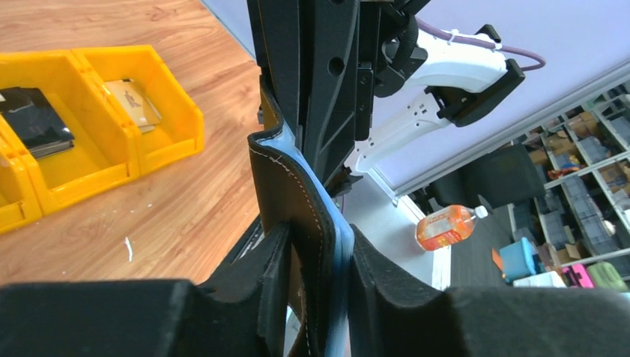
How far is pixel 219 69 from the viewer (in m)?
0.724

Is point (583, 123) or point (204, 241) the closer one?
point (204, 241)

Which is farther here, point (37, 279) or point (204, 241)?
point (204, 241)

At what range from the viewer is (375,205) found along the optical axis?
90.2cm

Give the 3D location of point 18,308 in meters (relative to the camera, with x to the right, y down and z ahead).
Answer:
(-0.031, 0.013, 0.033)

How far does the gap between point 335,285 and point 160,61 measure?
53.4cm

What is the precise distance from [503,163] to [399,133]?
2453 millimetres

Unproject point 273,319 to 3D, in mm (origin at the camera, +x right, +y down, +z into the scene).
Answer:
(-10, 35, 79)

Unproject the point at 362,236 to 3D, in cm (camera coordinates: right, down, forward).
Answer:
(1.7, 2.1, 11.6)

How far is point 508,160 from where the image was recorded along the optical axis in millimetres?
2577

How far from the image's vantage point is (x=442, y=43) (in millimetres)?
361

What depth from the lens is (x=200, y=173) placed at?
0.565 metres

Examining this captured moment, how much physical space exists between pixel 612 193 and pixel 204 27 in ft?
17.372

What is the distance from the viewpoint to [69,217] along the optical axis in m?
0.406

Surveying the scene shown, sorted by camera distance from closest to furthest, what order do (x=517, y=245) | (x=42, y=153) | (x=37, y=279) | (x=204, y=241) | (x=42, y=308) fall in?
(x=42, y=308)
(x=37, y=279)
(x=42, y=153)
(x=204, y=241)
(x=517, y=245)

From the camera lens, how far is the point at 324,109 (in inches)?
6.42

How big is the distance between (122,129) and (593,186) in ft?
18.705

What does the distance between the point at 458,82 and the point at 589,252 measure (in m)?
4.822

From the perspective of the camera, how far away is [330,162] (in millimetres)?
203

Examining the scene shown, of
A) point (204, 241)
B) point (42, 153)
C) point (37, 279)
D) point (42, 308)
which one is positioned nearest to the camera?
point (42, 308)

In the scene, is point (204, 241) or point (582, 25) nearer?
point (204, 241)

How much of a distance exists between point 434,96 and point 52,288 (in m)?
0.550

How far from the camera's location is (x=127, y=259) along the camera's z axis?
1.403 feet
